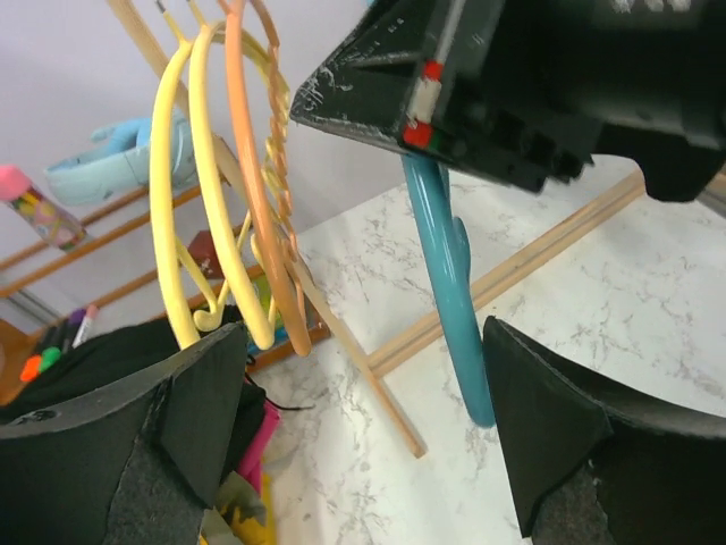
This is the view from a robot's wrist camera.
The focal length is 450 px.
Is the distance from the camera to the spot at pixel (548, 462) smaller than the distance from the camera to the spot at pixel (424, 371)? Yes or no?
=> yes
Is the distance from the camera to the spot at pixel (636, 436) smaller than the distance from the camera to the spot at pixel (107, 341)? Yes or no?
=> yes
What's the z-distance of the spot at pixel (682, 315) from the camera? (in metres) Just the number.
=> 0.553
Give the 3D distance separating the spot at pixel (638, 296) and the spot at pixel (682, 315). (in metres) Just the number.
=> 0.055
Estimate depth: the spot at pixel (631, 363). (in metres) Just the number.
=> 0.536
